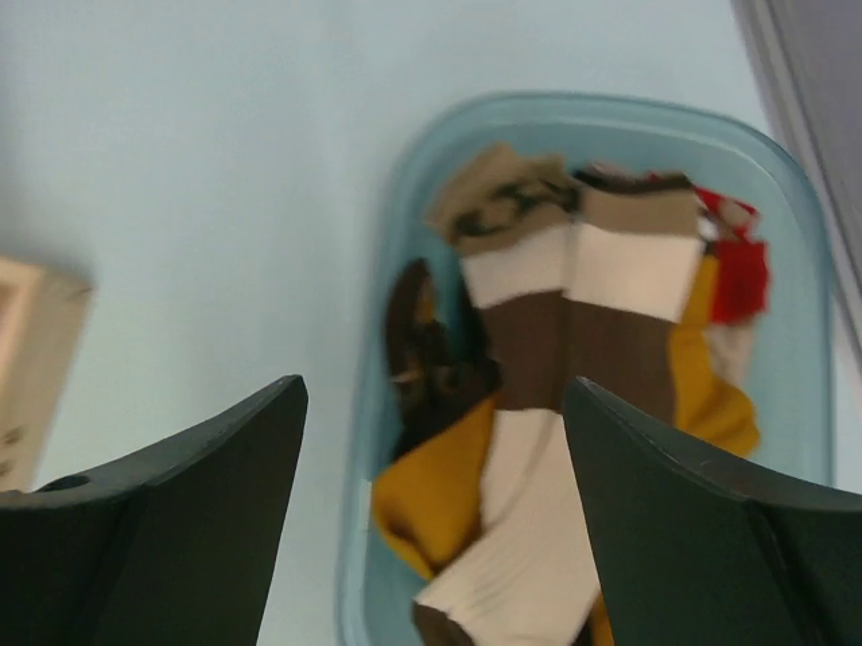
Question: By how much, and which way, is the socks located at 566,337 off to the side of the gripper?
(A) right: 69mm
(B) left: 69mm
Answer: A

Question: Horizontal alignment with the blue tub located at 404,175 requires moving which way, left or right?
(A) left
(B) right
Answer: A

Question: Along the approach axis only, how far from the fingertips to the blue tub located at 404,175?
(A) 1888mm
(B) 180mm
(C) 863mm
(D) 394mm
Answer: B

